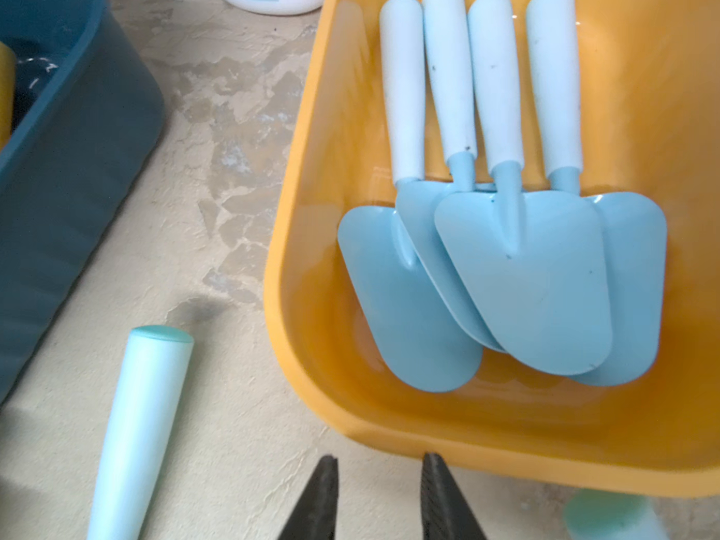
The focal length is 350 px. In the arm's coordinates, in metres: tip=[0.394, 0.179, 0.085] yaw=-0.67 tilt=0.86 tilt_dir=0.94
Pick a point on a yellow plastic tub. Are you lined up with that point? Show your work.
Yellow plastic tub: at (693, 431)
Spot straight below the gripper: (386, 467)
Error right in the image ≈ 0.099 m
Error up in the image ≈ 0.013 m
Image right, in the arm's axes = (cos(yaw), sin(yaw)) = (cos(-0.67), sin(-0.67)) = (0.784, -0.621)
Image up, in the arm's axes = (-sin(yaw), cos(yaw)) = (0.621, 0.784)
Move = error right × image right + error up × image up = 0.099 × (0.784, -0.621) + 0.013 × (0.621, 0.784) = (0.086, -0.051) m
Goal = tip + move = (0.394, 0.179) + (0.086, -0.051) = (0.480, 0.128) m
Distance to move = √(0.086² + (-0.051)²) = 0.100 m
Lined up (within 0.02 m)? 0.100 ≥ 0.02, so no
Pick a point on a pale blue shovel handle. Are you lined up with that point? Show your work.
Pale blue shovel handle: at (444, 8)
Spot straight below the gripper: (386, 467)
Error right in the image ≈ 0.032 m
Error up in the image ≈ 0.214 m
Image right, in the arm's axes = (cos(yaw), sin(yaw)) = (cos(-0.67), sin(-0.67)) = (0.784, -0.621)
Image up, in the arm's axes = (-sin(yaw), cos(yaw)) = (0.621, 0.784)
Move = error right × image right + error up × image up = 0.032 × (0.784, -0.621) + 0.214 × (0.621, 0.784) = (0.158, 0.148) m
Goal = tip + move = (0.394, 0.179) + (0.158, 0.148) = (0.552, 0.327) m
Distance to move = √(0.158² + 0.148²) = 0.216 m
Lined up (within 0.02 m)? 0.216 ≥ 0.02, so no
